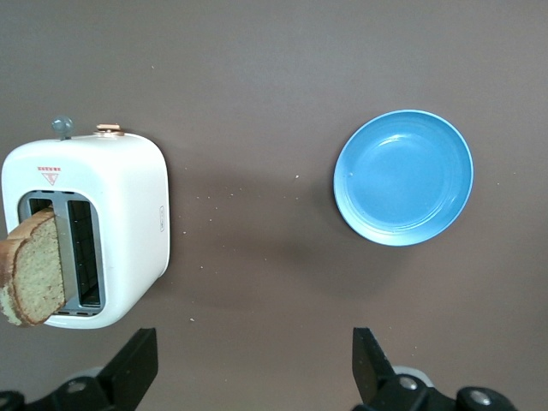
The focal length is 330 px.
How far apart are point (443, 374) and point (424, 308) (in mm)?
140

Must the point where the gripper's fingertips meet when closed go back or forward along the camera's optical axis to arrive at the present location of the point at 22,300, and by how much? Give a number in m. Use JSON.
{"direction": "forward", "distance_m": 0.152}

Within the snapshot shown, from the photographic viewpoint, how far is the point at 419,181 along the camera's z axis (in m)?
0.49

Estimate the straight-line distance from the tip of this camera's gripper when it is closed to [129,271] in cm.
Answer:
27.8

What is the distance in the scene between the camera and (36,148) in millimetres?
342

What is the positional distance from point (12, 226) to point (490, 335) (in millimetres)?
714

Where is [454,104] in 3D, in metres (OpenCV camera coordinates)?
(0.254, -0.149, 0.472)

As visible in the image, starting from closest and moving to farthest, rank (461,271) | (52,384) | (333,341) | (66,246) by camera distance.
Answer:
(66,246) < (461,271) < (333,341) < (52,384)

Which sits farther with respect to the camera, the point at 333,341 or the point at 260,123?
the point at 333,341

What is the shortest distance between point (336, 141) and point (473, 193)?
225 mm

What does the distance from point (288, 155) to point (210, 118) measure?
5.01 inches

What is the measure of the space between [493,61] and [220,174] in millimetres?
418

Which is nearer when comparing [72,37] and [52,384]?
[72,37]

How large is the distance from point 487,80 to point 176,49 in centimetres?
43.9

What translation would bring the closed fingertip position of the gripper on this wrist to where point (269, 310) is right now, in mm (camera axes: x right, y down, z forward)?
(-3, 110, 397)

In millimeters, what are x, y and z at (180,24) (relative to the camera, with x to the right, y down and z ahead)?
(-133, -255, 454)

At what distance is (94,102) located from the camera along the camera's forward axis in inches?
19.00

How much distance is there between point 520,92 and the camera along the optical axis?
1.527 ft

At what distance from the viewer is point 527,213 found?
0.51 meters

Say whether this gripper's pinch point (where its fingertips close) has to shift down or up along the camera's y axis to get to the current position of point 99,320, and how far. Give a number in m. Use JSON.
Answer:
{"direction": "down", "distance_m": 0.069}

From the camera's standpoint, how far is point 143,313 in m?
0.57

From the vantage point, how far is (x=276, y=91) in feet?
1.55

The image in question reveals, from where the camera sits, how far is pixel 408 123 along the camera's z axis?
46.6cm

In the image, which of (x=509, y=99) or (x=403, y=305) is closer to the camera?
(x=509, y=99)

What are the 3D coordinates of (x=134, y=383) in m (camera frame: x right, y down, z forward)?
(-0.055, 0.067, 0.126)

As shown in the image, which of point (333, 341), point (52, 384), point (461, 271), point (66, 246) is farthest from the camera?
point (52, 384)

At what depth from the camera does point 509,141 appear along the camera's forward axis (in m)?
0.48
